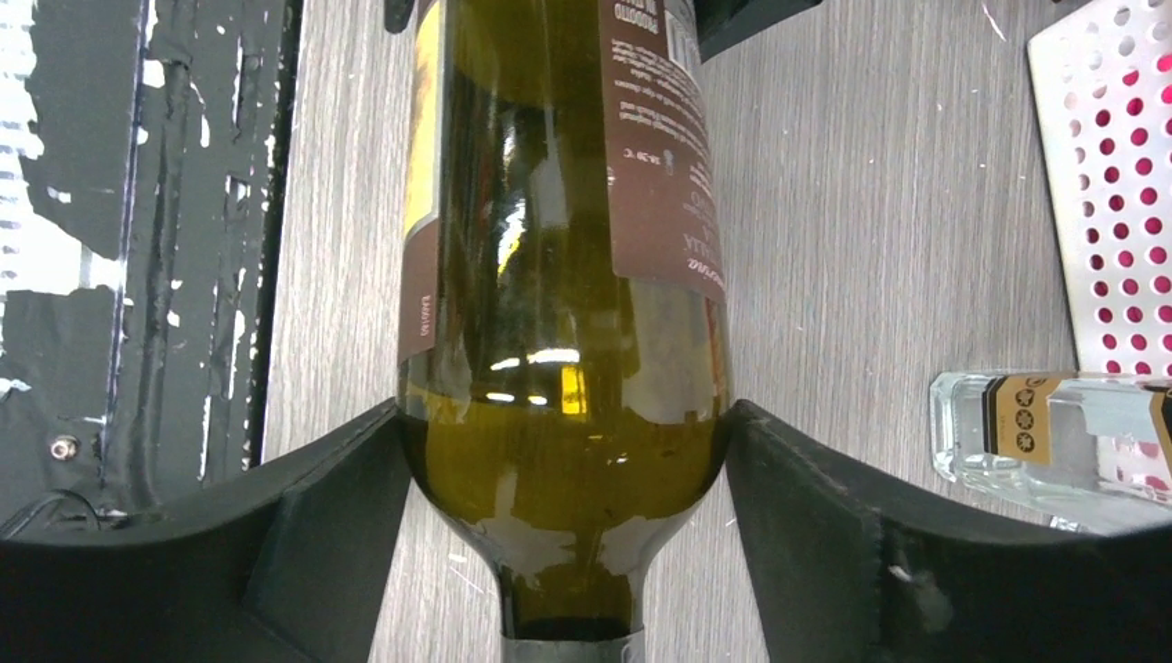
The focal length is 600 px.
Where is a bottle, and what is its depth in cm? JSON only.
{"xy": [553, 276], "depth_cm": 10.8}
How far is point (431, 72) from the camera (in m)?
0.13
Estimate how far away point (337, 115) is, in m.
0.29
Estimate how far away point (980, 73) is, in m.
0.34
